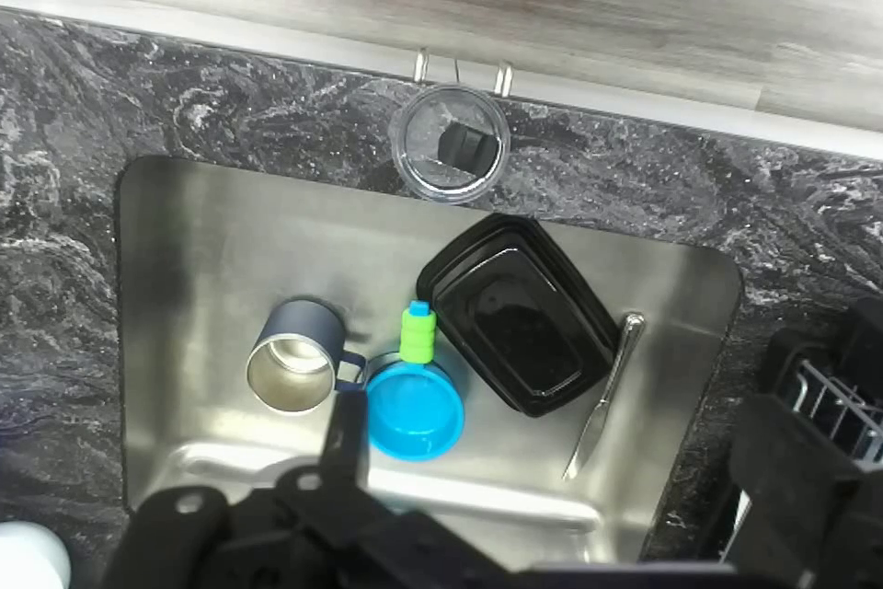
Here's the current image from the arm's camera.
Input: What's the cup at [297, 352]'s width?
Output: 4 inches.
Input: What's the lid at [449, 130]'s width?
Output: 3 inches.
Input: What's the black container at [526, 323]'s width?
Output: 6 inches.
